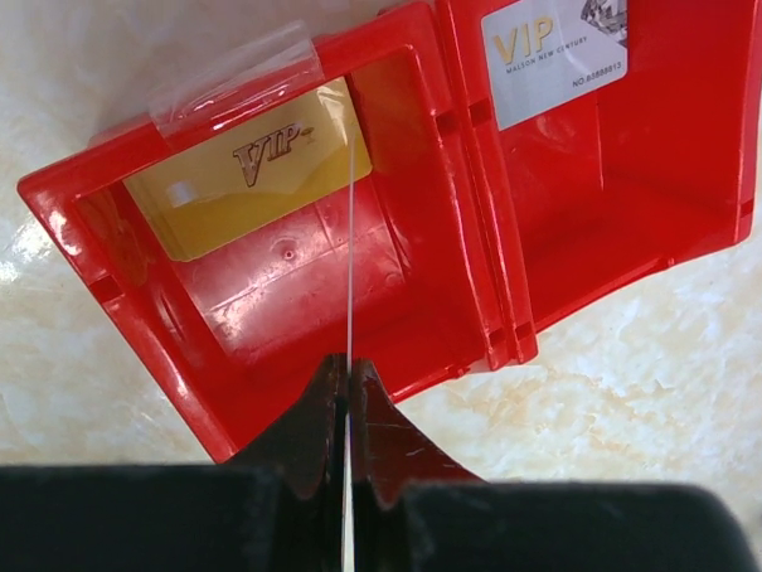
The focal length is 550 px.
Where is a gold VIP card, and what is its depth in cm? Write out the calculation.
Location: (268, 166)
Edges: (150, 223), (358, 125)
Apparent size = √((358 − 150)² + (223 − 125)²) = 230 px
Physical size ≈ 9.1 cm
Distance from the camera = focal length × physical size ÷ apparent size = 550 × 9.1 ÷ 230 = 21.8 cm
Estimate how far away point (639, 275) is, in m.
0.277
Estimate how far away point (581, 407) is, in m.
0.382
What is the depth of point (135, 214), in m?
0.208
